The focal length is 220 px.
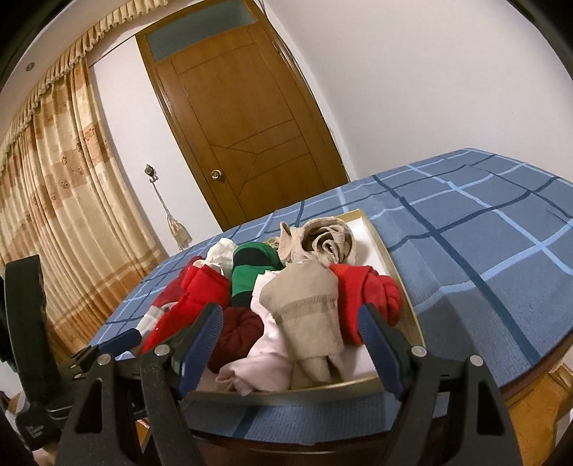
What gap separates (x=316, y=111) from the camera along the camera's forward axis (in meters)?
1.226

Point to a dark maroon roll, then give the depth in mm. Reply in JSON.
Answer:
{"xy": [240, 333], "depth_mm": 172}

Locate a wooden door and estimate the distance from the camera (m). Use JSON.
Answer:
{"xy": [244, 125], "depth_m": 1.185}

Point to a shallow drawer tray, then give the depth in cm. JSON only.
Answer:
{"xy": [408, 318], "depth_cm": 13.7}

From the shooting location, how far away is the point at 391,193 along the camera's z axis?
39.1 centimetres

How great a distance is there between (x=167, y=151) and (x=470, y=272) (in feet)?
4.881

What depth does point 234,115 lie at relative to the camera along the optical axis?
114.9 centimetres

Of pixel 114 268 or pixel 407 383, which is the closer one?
pixel 407 383

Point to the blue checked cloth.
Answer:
(484, 251)

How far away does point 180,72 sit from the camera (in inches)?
37.69

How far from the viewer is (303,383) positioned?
12.3cm

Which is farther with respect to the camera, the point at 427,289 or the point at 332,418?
the point at 427,289

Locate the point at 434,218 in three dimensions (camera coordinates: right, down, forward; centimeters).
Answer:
(19.9, -4.0, 25.4)

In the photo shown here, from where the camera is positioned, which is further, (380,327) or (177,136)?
(177,136)

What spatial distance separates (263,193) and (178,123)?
0.733 m

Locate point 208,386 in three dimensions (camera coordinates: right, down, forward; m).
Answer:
(-0.076, 0.131, 0.167)

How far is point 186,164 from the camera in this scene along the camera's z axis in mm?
1190

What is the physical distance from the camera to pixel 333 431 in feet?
0.334

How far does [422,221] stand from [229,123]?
127.9 cm

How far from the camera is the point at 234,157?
123.9 cm

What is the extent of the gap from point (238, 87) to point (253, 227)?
1089 mm
